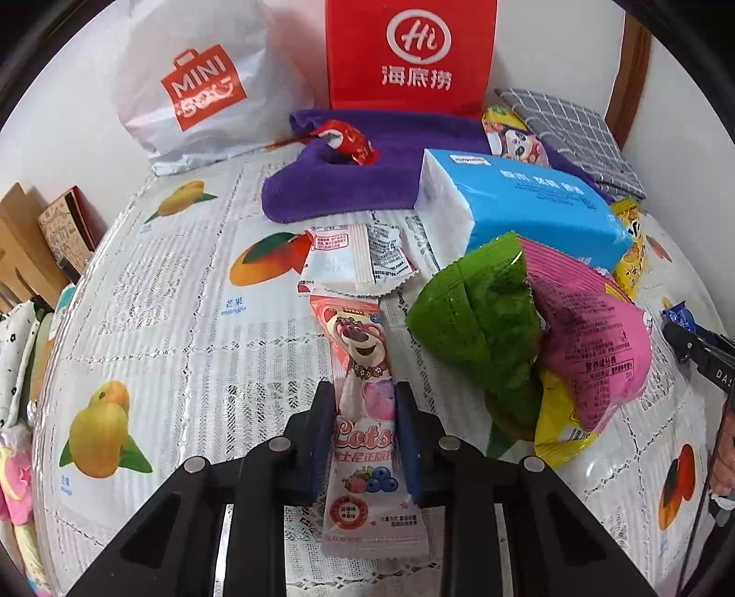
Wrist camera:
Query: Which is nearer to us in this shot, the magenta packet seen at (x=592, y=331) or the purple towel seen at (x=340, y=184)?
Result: The magenta packet
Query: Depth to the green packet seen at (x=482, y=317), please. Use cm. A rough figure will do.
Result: 11 centimeters
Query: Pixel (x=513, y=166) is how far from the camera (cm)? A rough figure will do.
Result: 15 centimeters
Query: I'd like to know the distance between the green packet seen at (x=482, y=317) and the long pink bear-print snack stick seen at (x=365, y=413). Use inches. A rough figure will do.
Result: 2 inches
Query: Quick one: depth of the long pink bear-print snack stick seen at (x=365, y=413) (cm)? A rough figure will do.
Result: 10 centimeters
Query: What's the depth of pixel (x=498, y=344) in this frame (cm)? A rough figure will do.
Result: 11 centimeters
